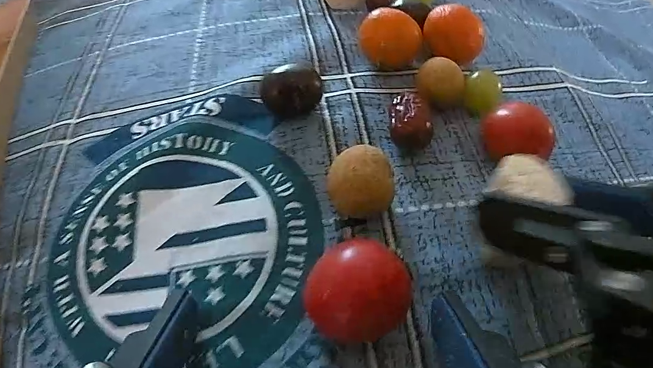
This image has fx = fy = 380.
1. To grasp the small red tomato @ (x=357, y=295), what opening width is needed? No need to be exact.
Just about 32 mm.
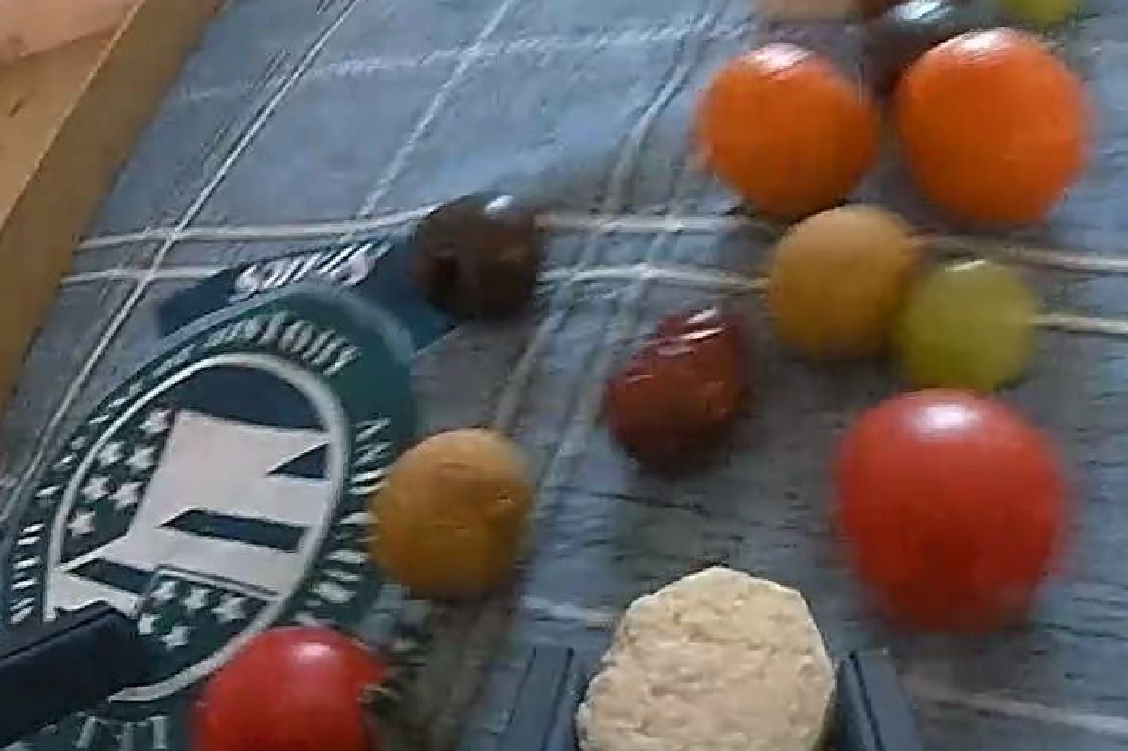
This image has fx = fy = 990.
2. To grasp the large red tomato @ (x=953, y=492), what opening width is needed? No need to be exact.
Just about 31 mm.
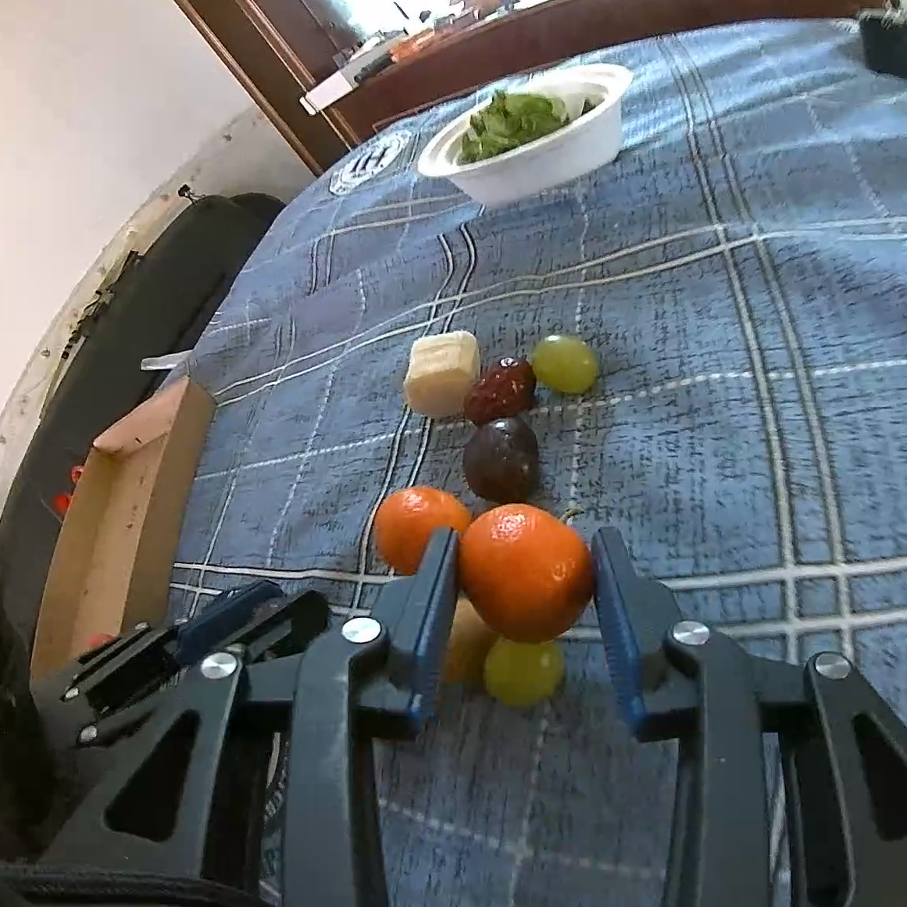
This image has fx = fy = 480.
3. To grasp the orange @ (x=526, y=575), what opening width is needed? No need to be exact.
Just about 33 mm.
